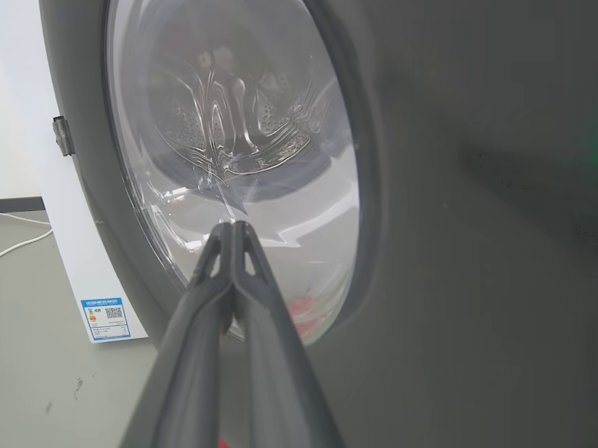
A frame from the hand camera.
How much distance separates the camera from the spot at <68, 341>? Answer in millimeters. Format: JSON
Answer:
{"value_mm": 619}
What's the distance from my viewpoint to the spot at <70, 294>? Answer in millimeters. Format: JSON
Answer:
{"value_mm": 714}
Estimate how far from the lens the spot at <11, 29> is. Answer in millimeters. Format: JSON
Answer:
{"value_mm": 305}
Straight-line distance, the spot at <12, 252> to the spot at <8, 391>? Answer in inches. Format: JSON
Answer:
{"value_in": 17.7}
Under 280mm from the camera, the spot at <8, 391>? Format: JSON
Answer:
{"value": false}
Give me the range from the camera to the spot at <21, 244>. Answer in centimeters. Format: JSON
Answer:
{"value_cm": 83.6}
